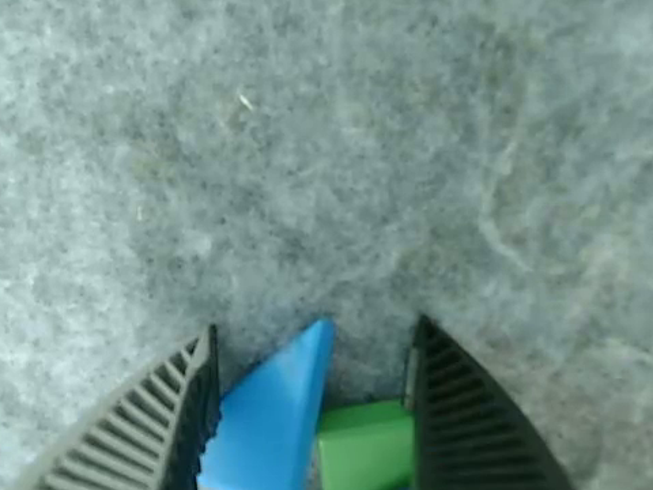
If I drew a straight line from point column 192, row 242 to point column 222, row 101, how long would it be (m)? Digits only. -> 0.025
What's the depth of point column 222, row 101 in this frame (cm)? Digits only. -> 10.3
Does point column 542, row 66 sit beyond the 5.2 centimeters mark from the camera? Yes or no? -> yes
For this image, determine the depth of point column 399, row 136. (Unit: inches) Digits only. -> 4.2
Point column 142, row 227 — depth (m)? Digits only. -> 0.107
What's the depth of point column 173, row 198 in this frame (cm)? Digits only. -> 10.6
